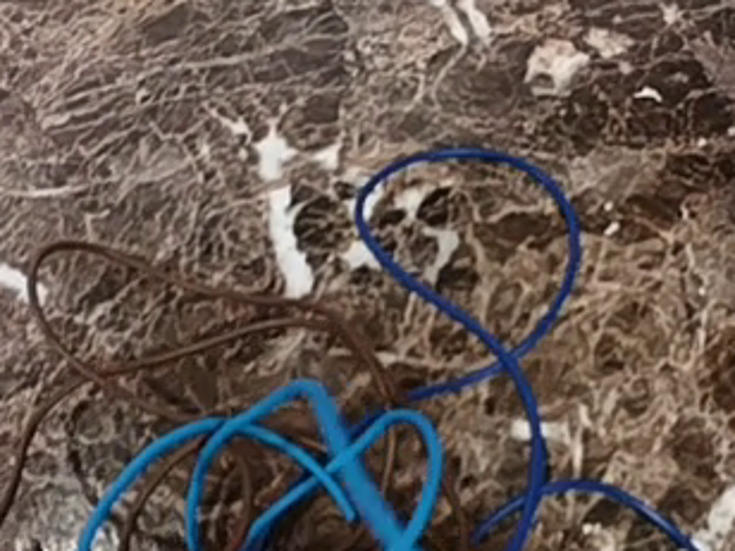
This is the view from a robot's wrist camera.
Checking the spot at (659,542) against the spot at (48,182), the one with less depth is the spot at (659,542).
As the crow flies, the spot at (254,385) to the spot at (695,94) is 118 mm.
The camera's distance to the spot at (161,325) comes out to 162 mm.
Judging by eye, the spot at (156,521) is 150 mm from the camera.
